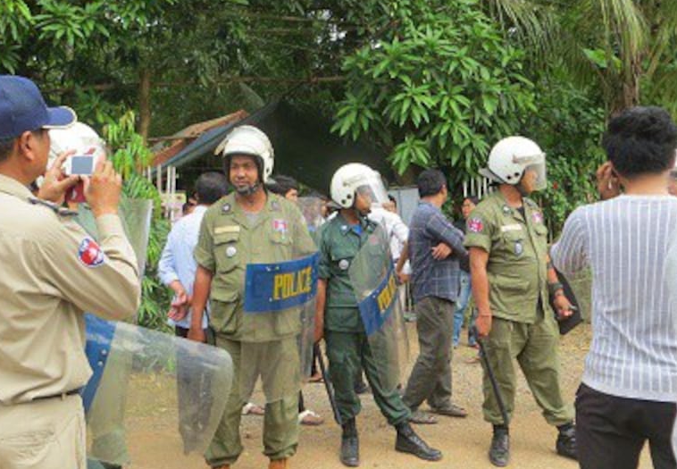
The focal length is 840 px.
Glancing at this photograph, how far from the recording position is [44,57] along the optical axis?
7.40 m

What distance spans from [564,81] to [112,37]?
5.45 meters

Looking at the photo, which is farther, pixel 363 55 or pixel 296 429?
pixel 363 55

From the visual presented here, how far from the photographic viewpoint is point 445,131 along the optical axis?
327 inches

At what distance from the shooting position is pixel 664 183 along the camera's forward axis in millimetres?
2754

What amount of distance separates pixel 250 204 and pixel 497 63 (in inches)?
195

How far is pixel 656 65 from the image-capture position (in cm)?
960

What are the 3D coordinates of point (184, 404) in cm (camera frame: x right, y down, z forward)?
(-65, 72, 355)

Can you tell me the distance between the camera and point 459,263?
5.86 meters

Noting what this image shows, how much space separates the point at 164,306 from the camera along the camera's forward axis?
6.74 meters

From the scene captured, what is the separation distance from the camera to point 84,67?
7747 millimetres

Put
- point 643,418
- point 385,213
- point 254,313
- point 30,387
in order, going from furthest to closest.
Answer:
1. point 385,213
2. point 254,313
3. point 643,418
4. point 30,387

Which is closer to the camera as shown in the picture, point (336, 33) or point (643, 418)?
point (643, 418)

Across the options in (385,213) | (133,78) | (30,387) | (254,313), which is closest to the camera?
(30,387)

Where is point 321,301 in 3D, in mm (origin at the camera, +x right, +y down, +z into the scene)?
(-102, 394, 4956)

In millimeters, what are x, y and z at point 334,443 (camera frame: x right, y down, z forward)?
(-26, 1346, 5428)

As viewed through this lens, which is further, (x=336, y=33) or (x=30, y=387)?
(x=336, y=33)

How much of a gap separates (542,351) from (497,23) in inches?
205

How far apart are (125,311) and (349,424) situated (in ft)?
9.96

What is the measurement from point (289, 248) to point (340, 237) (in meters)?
0.58

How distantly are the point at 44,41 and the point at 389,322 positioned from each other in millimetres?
4135

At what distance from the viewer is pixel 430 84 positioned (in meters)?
8.35

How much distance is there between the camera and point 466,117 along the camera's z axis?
27.6 ft
